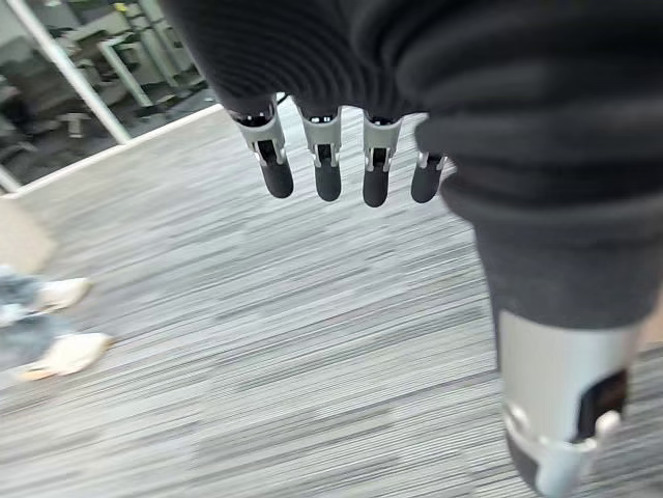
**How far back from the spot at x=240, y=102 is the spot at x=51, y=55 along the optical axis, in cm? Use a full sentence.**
From the viewpoint, the spot at x=51, y=55 is farther than the spot at x=240, y=102 by approximately 131.0 centimeters.

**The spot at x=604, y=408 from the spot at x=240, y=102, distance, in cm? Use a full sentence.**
A straight line from the spot at x=604, y=408 to the spot at x=240, y=102 would be 11.0 centimeters long.

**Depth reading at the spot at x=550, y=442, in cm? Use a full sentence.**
The spot at x=550, y=442 is at a depth of 6.9 centimeters.

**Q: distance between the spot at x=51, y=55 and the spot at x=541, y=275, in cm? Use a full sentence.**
The straight-line distance between the spot at x=51, y=55 and the spot at x=541, y=275 is 208.5 centimeters.

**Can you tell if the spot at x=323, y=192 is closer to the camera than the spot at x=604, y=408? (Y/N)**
N

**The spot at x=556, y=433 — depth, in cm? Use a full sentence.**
The spot at x=556, y=433 appears at a camera distance of 6.8 centimeters.

